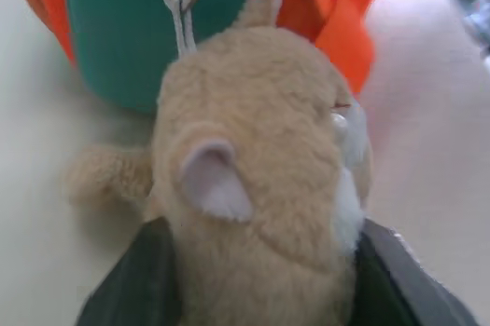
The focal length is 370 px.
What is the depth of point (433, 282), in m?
0.067
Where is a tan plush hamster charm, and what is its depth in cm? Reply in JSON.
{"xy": [273, 191], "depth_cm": 7.5}
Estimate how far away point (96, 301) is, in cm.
6.8
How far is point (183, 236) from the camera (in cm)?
7.9
